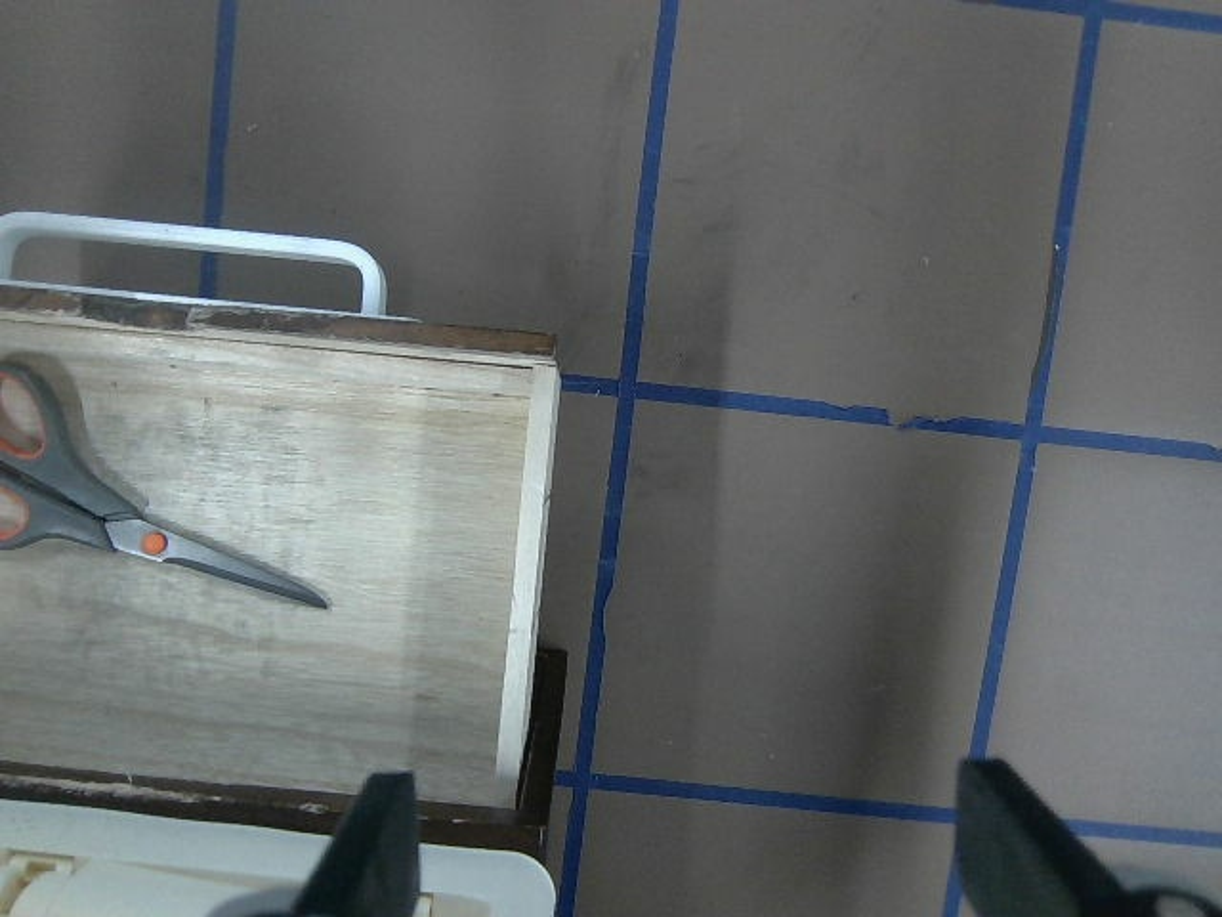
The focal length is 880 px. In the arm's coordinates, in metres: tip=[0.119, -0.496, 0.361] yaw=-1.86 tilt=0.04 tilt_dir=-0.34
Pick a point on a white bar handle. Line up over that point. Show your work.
White bar handle: at (20, 228)
Where the gripper would land: (637, 523)
Error right in the image ~ -0.261 m
Error up in the image ~ 0.148 m
Image right, in the arm's axes = (cos(yaw), sin(yaw)) = (cos(-1.86), sin(-1.86)) = (-0.285, -0.958)
Image up, in the arm's axes = (-sin(yaw), cos(yaw)) = (0.958, -0.285)
Move = error right * image right + error up * image up = -0.261 * (-0.285, -0.958) + 0.148 * (0.958, -0.285) = (0.216, 0.208) m
Target = tip + move = (0.119, -0.496) + (0.216, 0.208) = (0.335, -0.288) m
Distance to move = sqrt(0.216**2 + 0.208**2) = 0.300 m
Already lined up (within 0.02 m)? 0.300 >= 0.02, so no
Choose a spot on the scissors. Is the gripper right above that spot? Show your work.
Scissors: at (52, 497)
Where the gripper would land: (637, 523)
Error right in the image ~ -0.266 m
Error up in the image ~ 0.031 m
Image right, in the arm's axes = (cos(yaw), sin(yaw)) = (cos(-1.86), sin(-1.86)) = (-0.285, -0.958)
Image up, in the arm's axes = (-sin(yaw), cos(yaw)) = (0.958, -0.285)
Move = error right * image right + error up * image up = -0.266 * (-0.285, -0.958) + 0.031 * (0.958, -0.285) = (0.106, 0.246) m
Target = tip + move = (0.119, -0.496) + (0.106, 0.246) = (0.225, -0.250) m
Distance to move = sqrt(0.106**2 + 0.246**2) = 0.268 m
Lined up (within 0.02 m)? 0.268 >= 0.02, so no
